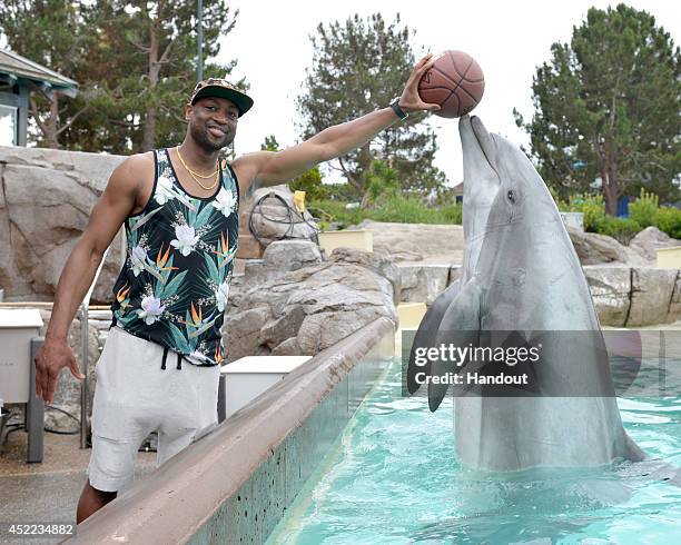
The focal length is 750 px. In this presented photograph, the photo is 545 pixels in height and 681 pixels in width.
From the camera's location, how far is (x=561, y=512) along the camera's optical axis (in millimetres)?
2992

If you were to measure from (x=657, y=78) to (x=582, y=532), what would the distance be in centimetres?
4067

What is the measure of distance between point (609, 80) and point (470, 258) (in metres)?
39.1

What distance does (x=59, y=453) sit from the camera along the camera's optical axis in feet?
16.2

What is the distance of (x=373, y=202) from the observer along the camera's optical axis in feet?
99.1

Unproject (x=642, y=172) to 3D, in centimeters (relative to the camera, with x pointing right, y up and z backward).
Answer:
(1597, 526, -3950)

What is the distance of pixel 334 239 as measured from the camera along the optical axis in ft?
57.2

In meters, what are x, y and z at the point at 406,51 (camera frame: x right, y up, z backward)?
(3.70, 12.33, -41.72)

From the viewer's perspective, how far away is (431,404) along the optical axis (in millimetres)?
3162

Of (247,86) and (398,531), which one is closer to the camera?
(398,531)

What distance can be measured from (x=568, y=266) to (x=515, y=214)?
0.33 meters

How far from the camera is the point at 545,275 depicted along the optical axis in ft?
10.7

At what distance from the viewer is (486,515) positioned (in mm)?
3006

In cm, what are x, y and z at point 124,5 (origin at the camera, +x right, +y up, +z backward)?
(-891, 1102, -3078)

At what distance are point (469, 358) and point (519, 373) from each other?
224 mm

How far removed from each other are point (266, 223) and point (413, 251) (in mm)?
5853

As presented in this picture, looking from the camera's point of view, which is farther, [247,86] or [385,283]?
[247,86]

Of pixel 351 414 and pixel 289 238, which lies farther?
pixel 289 238

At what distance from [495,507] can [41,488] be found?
254cm

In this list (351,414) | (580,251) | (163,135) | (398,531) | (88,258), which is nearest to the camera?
(88,258)

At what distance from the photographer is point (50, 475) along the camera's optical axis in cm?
441

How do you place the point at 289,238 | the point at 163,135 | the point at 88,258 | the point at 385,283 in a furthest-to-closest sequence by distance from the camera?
the point at 163,135 → the point at 289,238 → the point at 385,283 → the point at 88,258

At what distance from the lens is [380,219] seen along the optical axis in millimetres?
25484
